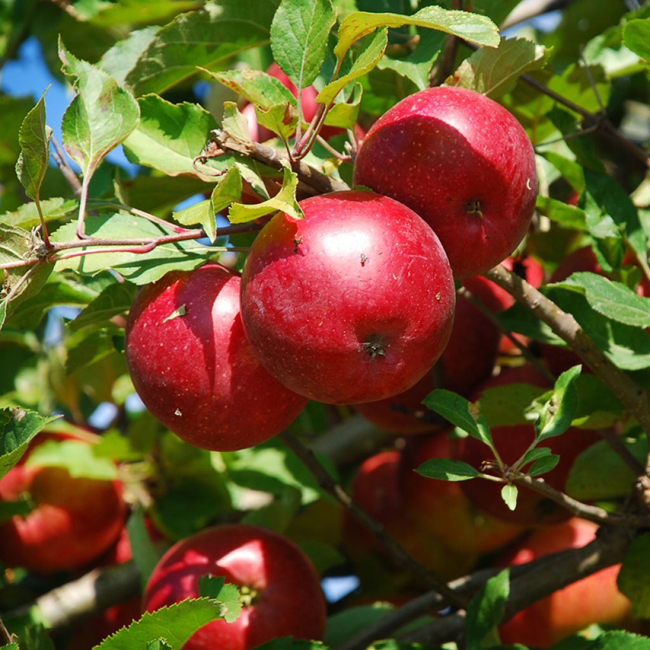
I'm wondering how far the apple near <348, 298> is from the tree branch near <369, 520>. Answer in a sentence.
The distance separating the tree branch near <369, 520> and the apple near <348, 298> is roughly 178 millimeters.
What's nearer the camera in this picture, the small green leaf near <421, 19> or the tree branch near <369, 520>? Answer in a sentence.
Between the tree branch near <369, 520> and the small green leaf near <421, 19>, the nearer to the camera turns out to be the small green leaf.
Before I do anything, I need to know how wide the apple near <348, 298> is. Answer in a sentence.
The real-world width of the apple near <348, 298> is close to 72 millimeters.
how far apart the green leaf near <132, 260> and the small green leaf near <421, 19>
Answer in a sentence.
The real-world distance between the green leaf near <132, 260> and the small green leaf near <421, 19> is approximately 141 millimeters.
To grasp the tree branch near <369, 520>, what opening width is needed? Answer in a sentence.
The span of the tree branch near <369, 520> from edge to edge is 6 millimeters.
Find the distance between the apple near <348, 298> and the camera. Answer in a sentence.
The camera depth at the apple near <348, 298> is 435 millimeters.
